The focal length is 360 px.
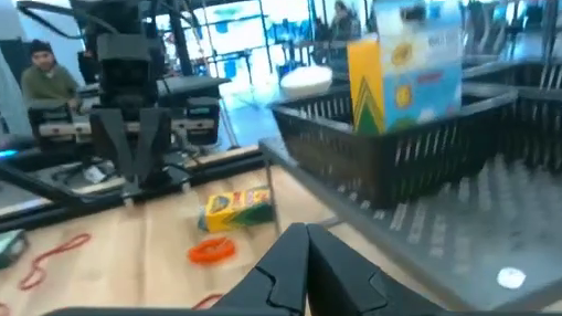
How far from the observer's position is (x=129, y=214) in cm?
61.8

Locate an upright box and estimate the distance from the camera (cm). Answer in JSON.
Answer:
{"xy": [405, 74], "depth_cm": 20.7}

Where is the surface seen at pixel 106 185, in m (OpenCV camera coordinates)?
(-0.371, 0.058, 0.751)

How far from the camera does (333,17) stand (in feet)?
15.025

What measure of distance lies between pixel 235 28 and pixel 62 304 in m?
4.316

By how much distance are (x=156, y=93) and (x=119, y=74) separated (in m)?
0.041

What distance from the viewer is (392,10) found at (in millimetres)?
195

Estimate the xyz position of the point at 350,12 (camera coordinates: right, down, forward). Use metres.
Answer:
(0.879, -1.830, 4.610)

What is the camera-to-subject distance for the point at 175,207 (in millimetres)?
618

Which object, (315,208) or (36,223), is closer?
(315,208)

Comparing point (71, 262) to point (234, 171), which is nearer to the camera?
point (71, 262)

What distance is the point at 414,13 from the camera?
7.94 inches

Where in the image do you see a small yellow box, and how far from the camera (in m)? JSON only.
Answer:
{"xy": [239, 206], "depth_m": 0.517}

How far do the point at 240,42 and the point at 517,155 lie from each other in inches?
174.52

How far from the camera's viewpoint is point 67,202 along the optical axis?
0.636 m

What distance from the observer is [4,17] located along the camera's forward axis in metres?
3.447

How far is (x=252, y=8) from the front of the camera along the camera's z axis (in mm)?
4332

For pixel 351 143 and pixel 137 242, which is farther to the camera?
pixel 137 242
